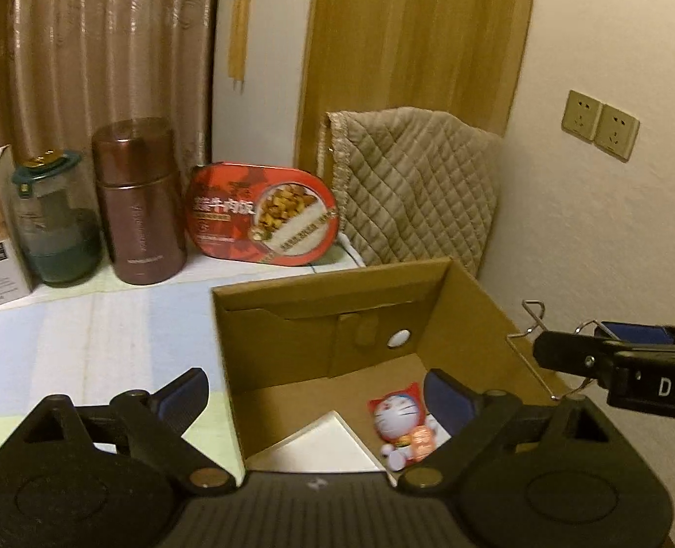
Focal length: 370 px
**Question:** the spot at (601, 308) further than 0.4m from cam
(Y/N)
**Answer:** Y

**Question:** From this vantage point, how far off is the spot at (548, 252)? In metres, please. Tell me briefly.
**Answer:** The camera is separated from the spot at (548, 252) by 0.709m.

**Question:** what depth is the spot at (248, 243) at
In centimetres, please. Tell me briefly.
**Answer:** In camera coordinates, the spot at (248, 243) has a depth of 47.8cm.

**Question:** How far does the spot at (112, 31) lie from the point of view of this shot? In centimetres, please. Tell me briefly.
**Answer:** The distance from the camera to the spot at (112, 31) is 82.6cm.

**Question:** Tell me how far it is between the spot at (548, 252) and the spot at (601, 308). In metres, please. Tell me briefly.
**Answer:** The spot at (548, 252) and the spot at (601, 308) are 0.174m apart.

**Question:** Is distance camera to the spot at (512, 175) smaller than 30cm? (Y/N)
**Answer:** N

